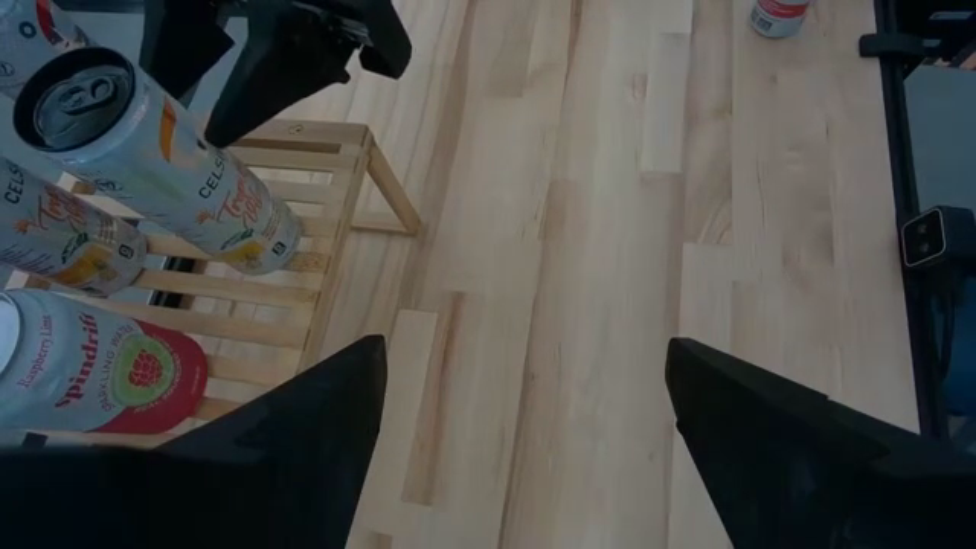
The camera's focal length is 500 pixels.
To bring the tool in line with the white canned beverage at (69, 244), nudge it left.
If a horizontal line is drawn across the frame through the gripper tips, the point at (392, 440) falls below it.
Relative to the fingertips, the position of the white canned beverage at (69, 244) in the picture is higher.
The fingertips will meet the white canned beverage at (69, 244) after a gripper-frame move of 274 mm left, 28 mm down and 196 mm forward.
